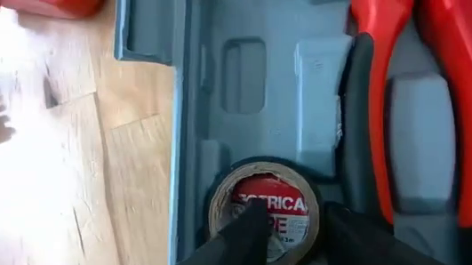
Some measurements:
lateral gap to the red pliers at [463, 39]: Right: 1.9 in
